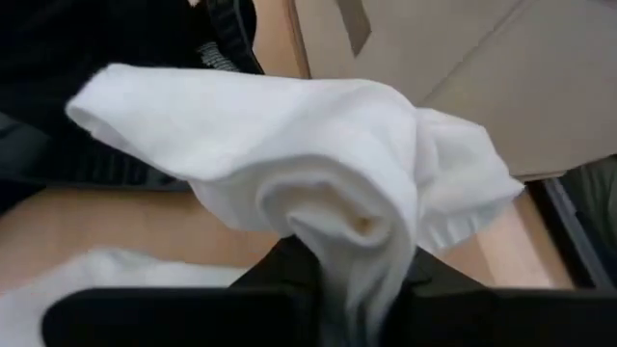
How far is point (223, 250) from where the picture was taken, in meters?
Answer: 0.217 meters or so.
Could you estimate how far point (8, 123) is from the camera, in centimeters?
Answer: Maybe 16.6 centimeters.
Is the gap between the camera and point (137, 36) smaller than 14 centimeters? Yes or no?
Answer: no
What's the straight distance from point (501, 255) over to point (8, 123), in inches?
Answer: 14.9 inches
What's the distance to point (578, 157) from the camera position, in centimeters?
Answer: Approximately 27.4 centimeters.
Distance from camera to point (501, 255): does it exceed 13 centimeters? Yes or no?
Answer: yes
